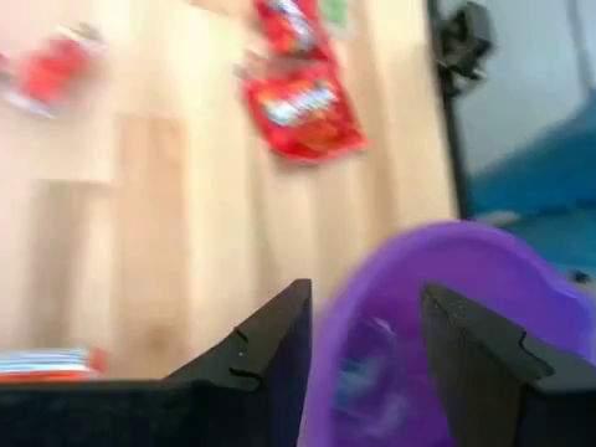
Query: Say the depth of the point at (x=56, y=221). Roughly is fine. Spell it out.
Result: ten inches
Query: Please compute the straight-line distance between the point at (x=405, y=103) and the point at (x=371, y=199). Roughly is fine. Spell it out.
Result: four inches
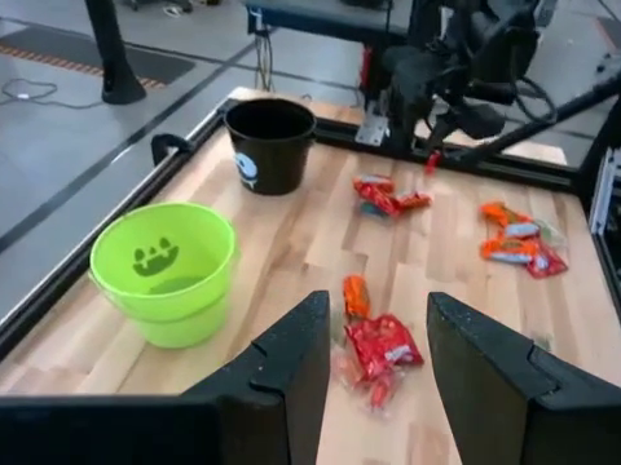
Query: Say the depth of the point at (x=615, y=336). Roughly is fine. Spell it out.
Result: twenty-one inches
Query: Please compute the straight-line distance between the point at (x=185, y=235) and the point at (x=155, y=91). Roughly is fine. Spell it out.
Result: one hundred four inches
